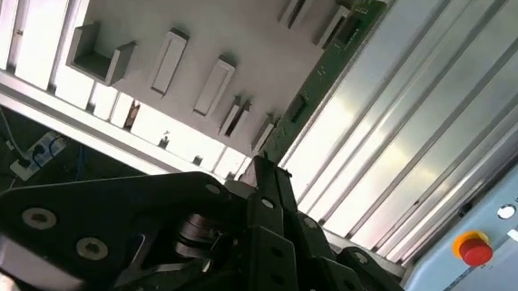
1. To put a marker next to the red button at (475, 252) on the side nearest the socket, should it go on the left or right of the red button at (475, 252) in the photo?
left
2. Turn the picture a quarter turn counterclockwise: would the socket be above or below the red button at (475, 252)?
below
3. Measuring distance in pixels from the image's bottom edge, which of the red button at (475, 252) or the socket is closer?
the red button
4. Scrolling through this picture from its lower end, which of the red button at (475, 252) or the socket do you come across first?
the red button
